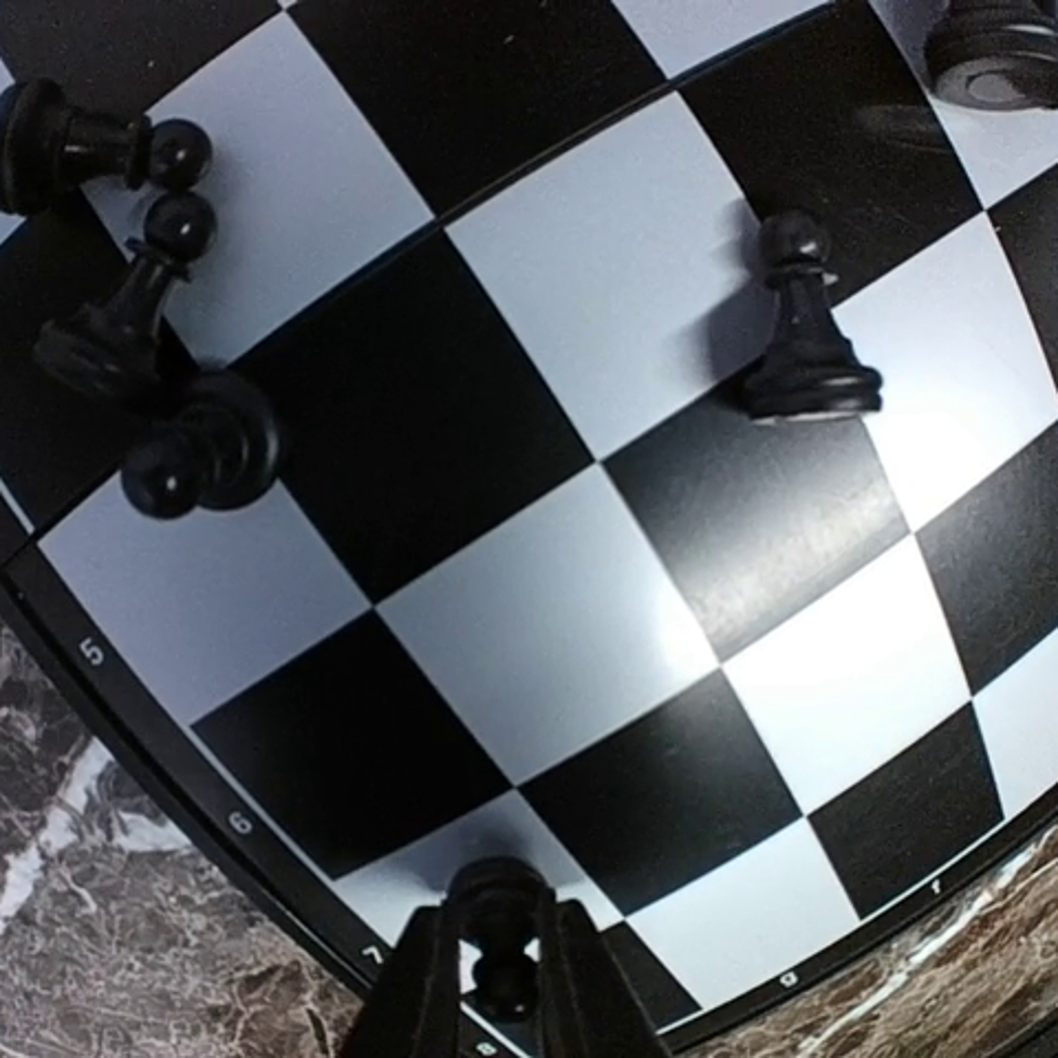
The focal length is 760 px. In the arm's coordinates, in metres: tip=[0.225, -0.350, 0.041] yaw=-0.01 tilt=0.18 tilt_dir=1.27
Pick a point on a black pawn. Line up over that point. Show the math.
Black pawn: pixel (503, 887)
Spot straight below the gripper: (495, 886)
Gap right in the picture ≈ 0.001 m
Gap up in the picture ≈ 0.005 m
Picture right, in the arm's axes = (cos(yaw), sin(yaw)) = (cos(-0.01), sin(-0.01)) = (1.000, -0.010)
Picture up, in the arm's axes = (-sin(yaw), cos(yaw)) = (0.010, 1.000)
Move = gap right * picture right + gap up * picture up = 0.001 * (1.000, -0.010) + 0.005 * (0.010, 1.000) = (0.001, 0.005) m
New position = tip + move = (0.225, -0.350) + (0.001, 0.005) = (0.226, -0.345) m
Length of the move = sqrt(0.001^2 + 0.005^2) = 0.005 m
Lined up before moving (within 0.02 m)? 0.005 < 0.02, so yes
